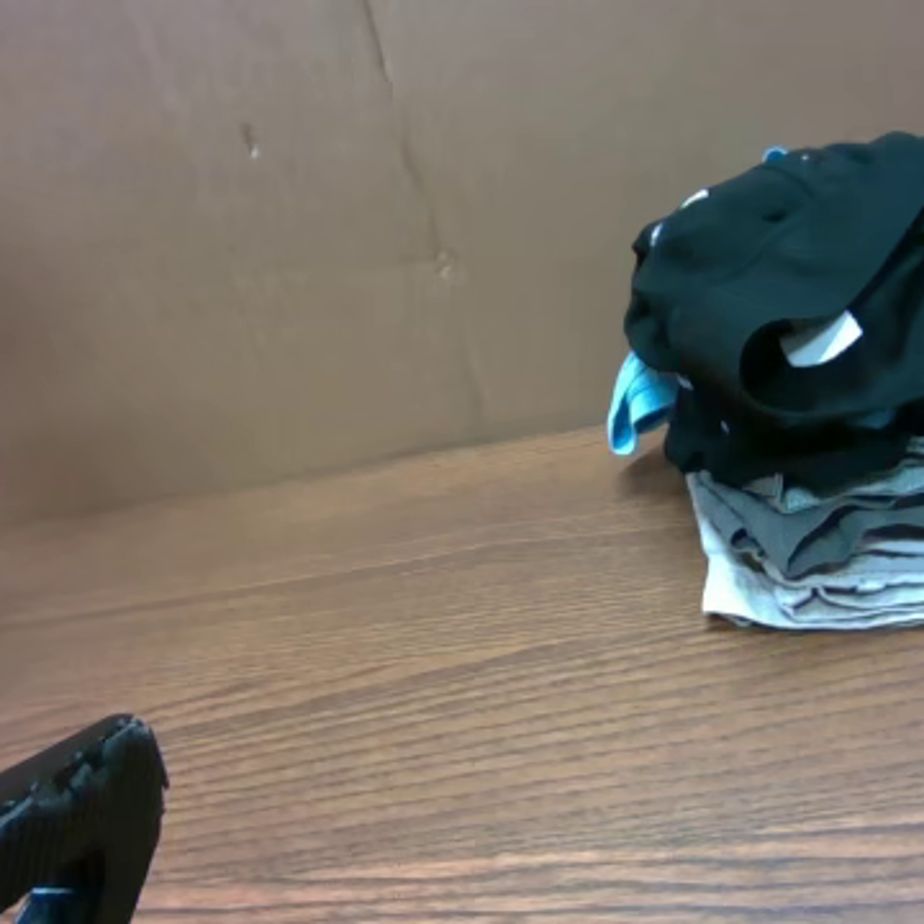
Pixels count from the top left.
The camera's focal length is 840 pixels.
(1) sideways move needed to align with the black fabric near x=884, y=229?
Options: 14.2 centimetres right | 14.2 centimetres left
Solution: 14.2 centimetres right
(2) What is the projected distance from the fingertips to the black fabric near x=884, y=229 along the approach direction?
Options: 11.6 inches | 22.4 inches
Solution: 11.6 inches
